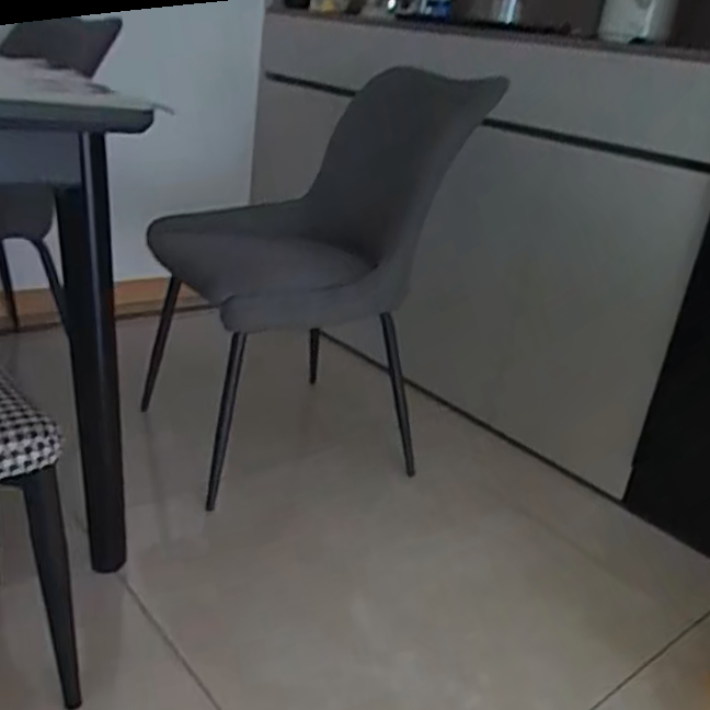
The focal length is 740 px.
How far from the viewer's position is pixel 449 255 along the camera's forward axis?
139.0 cm

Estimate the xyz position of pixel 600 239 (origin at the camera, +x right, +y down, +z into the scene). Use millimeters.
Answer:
(459, -216, 1381)

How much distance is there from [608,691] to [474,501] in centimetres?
53.3

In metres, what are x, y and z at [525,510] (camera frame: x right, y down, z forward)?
(0.360, 0.328, 1.567)

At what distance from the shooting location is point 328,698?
103.7 centimetres

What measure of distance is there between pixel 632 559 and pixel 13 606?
3.838 ft

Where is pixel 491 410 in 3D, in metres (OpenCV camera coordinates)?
(0.306, 0.124, 1.661)

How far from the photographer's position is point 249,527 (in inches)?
63.72

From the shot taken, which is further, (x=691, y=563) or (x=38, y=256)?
(x=38, y=256)

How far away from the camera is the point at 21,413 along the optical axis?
816 mm

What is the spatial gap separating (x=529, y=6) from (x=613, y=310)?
72.4 cm

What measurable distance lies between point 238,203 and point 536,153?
58.1 cm

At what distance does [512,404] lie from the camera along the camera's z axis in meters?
1.62

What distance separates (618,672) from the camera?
115.6cm

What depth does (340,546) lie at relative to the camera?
158.6 centimetres

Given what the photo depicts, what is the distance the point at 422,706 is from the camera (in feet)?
3.42

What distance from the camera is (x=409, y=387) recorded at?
170.2cm

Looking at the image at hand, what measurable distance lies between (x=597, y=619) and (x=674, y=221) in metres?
0.72

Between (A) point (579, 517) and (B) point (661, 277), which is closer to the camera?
(B) point (661, 277)

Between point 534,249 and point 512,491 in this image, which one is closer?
point 534,249

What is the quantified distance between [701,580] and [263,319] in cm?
91.6
